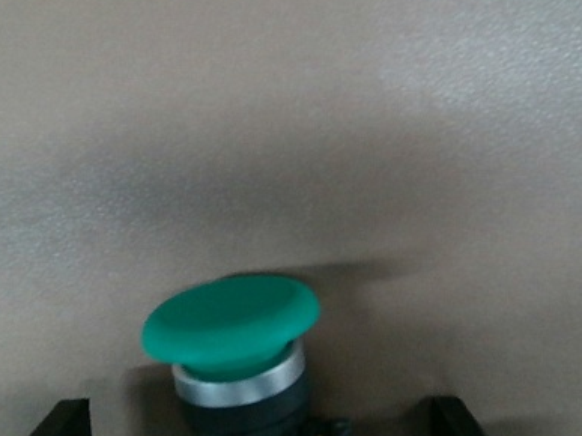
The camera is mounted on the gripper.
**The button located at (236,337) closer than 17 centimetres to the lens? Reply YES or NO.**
YES

